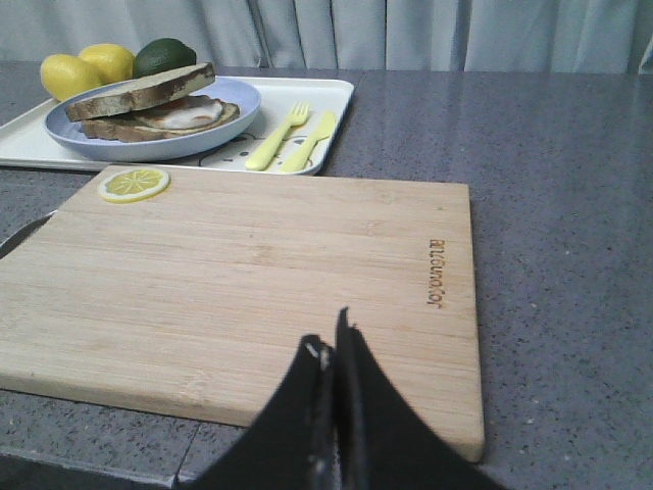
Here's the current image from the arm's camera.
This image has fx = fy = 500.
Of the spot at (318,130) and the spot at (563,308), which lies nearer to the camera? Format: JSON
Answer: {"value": "spot at (563,308)"}
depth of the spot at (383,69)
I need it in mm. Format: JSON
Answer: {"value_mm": 737}
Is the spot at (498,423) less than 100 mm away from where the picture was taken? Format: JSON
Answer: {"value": false}
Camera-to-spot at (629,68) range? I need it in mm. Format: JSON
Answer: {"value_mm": 680}
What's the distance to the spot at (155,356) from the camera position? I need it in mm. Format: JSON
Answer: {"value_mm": 280}
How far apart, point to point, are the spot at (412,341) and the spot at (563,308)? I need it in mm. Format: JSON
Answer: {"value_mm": 110}
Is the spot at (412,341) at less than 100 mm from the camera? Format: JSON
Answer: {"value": false}
